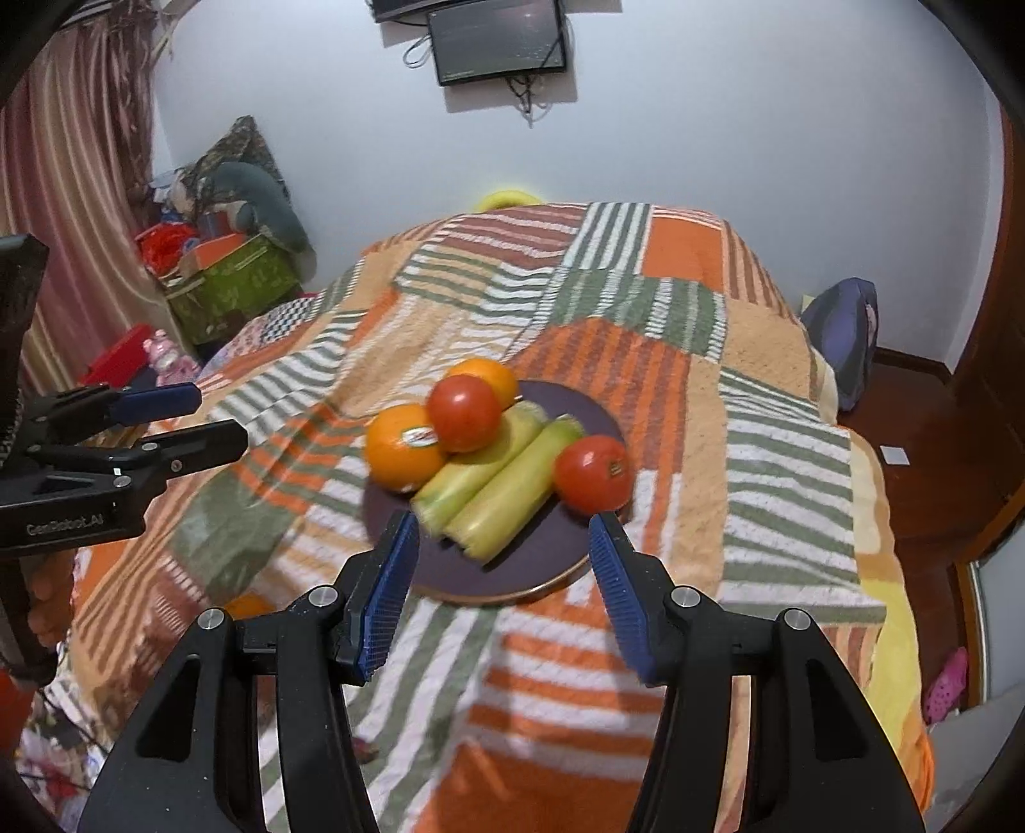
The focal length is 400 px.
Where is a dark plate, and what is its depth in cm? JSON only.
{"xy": [546, 556], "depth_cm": 22.1}
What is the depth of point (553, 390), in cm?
31.7
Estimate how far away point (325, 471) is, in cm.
31.1
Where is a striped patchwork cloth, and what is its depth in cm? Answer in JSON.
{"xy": [517, 718], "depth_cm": 15.9}
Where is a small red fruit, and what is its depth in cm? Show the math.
Position in the image: (592, 470)
Edge pixels: (554, 483), (632, 467)
Span in pixels = sqrt((632 - 554)^2 + (483 - 467)^2) = 80 px
Actual span: about 4.6 cm
Distance = focal length * actual span / span in pixels = 400 * 4.6 / 80 = 23.0 cm
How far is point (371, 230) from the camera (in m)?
1.34
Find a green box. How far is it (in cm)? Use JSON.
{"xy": [215, 302], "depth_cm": 114.0}
